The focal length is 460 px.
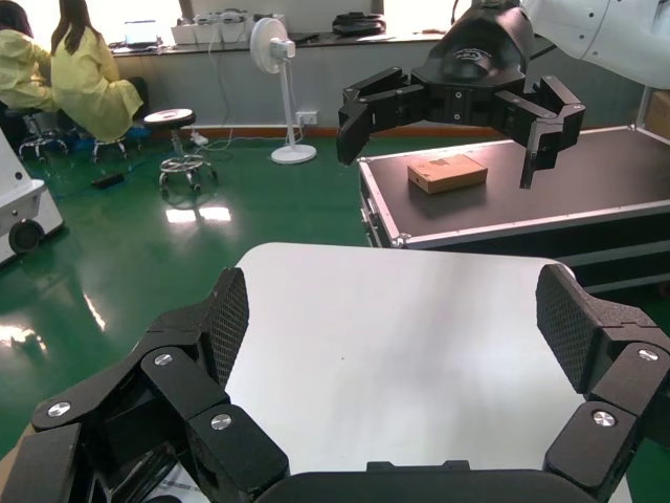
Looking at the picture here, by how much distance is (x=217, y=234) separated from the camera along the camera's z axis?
8.545 feet

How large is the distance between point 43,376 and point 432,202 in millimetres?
1587

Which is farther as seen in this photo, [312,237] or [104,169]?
[104,169]

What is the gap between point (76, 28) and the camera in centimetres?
324.1

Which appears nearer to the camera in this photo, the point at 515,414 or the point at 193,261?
the point at 515,414

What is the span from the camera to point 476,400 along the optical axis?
0.566 meters

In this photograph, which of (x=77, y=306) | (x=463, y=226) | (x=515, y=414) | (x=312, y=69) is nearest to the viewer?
(x=515, y=414)

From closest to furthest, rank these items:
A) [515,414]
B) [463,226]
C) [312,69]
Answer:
[515,414], [463,226], [312,69]

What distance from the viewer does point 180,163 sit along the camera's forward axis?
126.37 inches

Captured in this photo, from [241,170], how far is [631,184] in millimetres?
2513

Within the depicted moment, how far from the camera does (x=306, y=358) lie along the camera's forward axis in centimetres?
63.3

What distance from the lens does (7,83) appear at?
3.661 m

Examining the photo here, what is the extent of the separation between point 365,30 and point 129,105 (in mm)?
1909

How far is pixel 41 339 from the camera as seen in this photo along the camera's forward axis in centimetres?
195.2

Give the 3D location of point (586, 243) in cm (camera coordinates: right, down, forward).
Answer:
(83.1, -2.6, 144.9)

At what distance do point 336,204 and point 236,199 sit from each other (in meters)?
0.646

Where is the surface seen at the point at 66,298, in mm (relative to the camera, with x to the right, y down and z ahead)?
(-1244, 217, 2180)

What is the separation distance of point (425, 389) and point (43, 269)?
2.411 meters

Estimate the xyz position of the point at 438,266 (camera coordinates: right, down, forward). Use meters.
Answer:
(0.186, 0.027, 0.807)

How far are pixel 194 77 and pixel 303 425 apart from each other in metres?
3.686

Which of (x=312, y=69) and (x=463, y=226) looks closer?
(x=463, y=226)

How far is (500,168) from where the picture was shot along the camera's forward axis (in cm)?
174.6

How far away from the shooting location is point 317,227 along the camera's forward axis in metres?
2.630
